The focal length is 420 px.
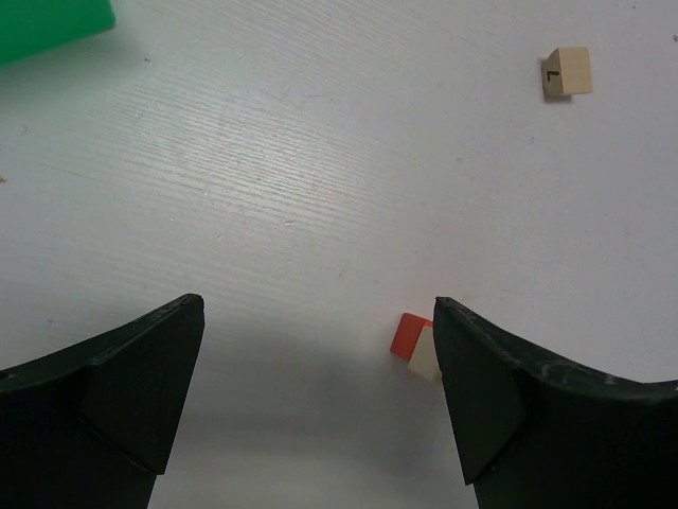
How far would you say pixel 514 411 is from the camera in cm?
8.3

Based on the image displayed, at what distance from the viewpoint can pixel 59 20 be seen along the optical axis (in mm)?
201

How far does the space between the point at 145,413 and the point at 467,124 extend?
284mm

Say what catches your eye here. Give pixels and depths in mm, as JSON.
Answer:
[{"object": "bench", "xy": [318, 159], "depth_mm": 270}, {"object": "loose beige cube", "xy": [567, 72], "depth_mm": 308}]

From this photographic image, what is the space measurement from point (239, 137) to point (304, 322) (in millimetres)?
124

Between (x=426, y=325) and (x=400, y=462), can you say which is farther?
(x=400, y=462)

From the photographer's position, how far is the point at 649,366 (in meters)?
0.377

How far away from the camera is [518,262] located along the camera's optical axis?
0.325m

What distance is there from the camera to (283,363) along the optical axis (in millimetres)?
269

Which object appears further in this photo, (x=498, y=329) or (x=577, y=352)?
(x=577, y=352)

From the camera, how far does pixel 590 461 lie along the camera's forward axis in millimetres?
61

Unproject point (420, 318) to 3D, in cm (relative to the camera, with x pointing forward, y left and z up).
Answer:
(27.7, -5.9, -4.0)

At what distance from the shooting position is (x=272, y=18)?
0.257 metres

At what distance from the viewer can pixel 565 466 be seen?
0.067 metres

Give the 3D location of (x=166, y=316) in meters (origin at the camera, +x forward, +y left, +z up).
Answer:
(0.119, 0.047, -0.017)

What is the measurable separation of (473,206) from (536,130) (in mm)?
84

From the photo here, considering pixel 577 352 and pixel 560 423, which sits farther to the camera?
pixel 577 352

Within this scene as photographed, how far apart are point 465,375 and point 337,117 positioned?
0.206 meters
